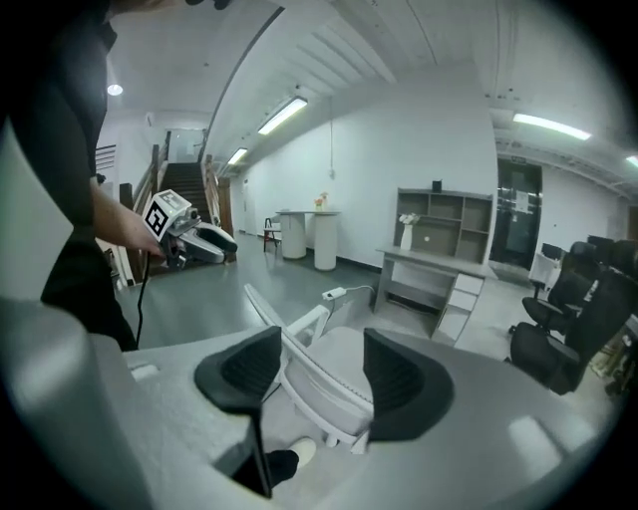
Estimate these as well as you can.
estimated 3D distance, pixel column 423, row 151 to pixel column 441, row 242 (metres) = 0.96
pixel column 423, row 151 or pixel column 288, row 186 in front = pixel column 423, row 151
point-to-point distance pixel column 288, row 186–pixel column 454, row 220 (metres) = 2.81
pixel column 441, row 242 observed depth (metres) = 1.27
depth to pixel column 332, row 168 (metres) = 2.06
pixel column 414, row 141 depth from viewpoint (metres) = 1.22
